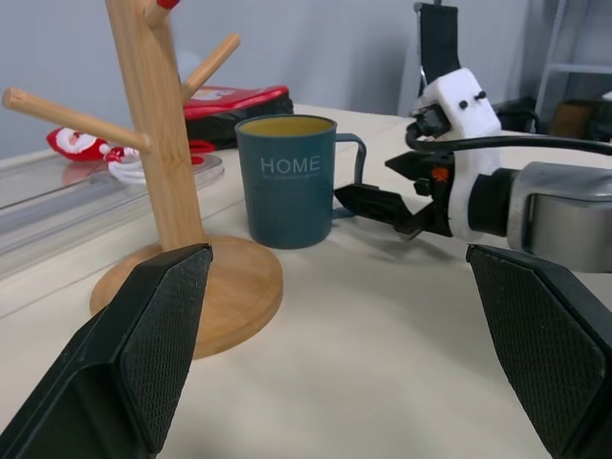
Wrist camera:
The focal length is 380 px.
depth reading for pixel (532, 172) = 0.232 m.
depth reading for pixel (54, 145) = 0.477 m.
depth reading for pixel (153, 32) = 0.182 m.
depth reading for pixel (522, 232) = 0.232 m.
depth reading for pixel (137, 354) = 0.063 m.
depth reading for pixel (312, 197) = 0.298 m.
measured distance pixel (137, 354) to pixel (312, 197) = 0.242 m.
